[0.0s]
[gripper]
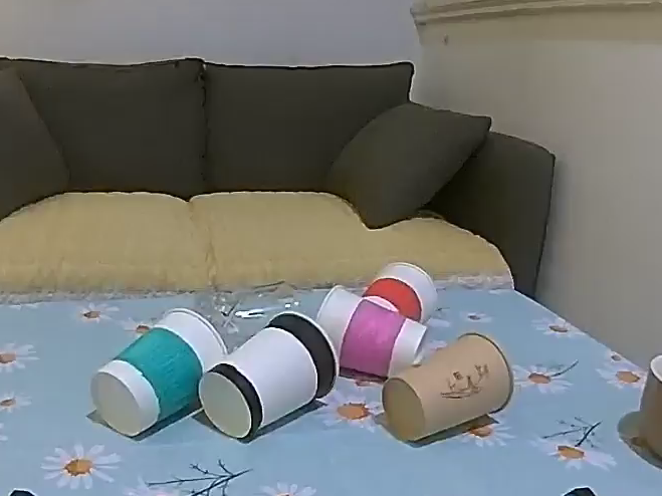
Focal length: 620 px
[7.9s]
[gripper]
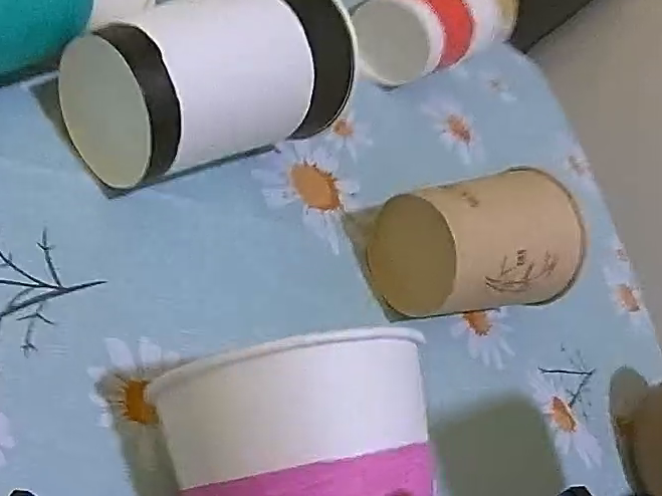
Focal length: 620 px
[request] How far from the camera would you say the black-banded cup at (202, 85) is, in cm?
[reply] 17.9
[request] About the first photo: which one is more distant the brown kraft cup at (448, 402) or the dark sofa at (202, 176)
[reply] dark sofa
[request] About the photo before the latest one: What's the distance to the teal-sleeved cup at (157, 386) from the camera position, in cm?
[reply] 43.1
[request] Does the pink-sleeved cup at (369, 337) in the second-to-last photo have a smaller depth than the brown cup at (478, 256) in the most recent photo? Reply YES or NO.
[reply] NO
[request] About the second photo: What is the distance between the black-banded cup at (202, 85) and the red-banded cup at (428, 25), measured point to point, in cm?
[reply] 18.9
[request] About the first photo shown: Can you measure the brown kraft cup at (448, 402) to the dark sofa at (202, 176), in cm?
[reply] 118.9
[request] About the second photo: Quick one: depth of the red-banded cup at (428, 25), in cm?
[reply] 31.1
